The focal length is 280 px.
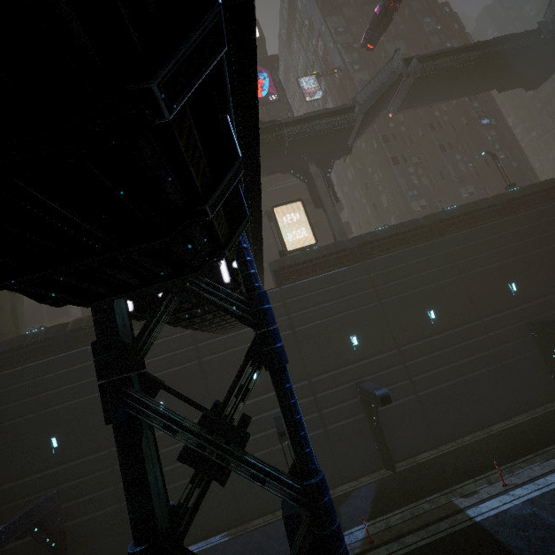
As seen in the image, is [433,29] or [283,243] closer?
[283,243]

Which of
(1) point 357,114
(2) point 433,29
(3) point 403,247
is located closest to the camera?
(3) point 403,247

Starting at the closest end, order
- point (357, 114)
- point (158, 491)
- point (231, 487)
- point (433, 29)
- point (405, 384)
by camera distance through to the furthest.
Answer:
point (158, 491) → point (231, 487) → point (405, 384) → point (357, 114) → point (433, 29)

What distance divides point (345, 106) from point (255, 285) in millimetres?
22418

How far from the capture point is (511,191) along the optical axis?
21713 millimetres

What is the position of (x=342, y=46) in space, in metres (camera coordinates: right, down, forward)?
(8.12, -28.77, 35.35)

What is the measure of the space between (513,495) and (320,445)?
8714 mm

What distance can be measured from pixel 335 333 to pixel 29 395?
60.2 ft

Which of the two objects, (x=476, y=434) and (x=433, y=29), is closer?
(x=476, y=434)

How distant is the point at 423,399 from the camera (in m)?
17.1

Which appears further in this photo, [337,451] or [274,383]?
[337,451]

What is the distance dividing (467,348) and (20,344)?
91.5 feet

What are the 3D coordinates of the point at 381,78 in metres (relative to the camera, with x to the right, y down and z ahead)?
(8.78, -16.80, 23.89)

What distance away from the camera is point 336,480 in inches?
634

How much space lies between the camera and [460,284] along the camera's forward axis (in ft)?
61.8

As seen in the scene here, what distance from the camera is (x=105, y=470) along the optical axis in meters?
15.7

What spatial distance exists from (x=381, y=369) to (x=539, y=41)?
32709mm

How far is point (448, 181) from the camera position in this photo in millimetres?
32029

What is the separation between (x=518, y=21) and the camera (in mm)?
57120

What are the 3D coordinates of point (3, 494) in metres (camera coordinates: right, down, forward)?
(-14.65, 11.64, 15.19)

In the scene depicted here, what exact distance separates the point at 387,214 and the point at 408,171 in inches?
208

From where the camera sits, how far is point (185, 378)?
664 inches

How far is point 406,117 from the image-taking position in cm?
3542
